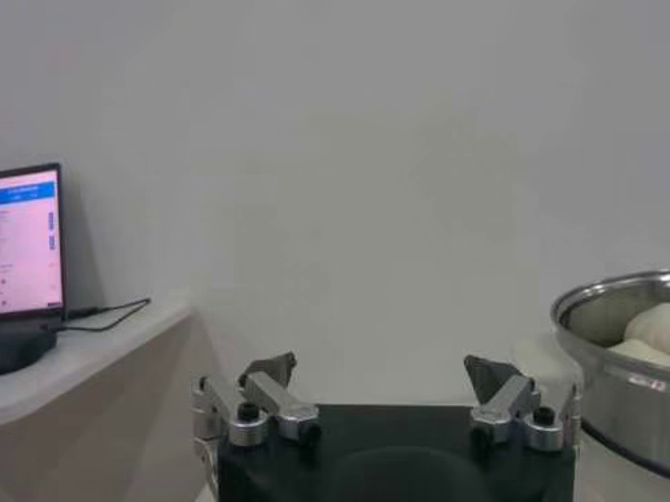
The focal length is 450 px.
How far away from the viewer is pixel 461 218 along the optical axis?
2.168 feet

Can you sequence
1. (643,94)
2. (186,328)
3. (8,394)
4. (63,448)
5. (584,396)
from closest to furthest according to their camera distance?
(584,396), (8,394), (643,94), (186,328), (63,448)

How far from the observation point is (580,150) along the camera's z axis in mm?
615

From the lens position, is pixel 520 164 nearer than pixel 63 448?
Yes

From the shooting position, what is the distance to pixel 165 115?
73.4 centimetres

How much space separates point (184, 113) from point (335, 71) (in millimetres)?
249

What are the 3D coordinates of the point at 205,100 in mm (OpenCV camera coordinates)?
(-202, -236, 717)

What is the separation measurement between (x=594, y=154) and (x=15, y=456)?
1134 mm

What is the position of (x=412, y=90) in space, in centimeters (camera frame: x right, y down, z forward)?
(11.5, -23.5, 65.2)

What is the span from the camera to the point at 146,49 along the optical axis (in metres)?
0.726

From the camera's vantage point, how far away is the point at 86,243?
0.793m

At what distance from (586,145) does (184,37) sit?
62.3cm

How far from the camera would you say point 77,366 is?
0.520 metres

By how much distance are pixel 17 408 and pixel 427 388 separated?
0.522m

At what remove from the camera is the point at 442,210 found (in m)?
0.665

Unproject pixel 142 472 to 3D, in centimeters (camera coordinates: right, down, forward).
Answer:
(-34.8, 40.2, 83.3)

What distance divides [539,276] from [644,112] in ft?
0.881

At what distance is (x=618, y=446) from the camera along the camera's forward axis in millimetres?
302

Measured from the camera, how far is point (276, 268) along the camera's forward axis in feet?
2.393

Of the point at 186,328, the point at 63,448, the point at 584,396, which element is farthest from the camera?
the point at 63,448

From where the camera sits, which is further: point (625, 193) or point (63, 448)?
point (63, 448)

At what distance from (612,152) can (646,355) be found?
1.222 ft

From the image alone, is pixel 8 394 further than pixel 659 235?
No
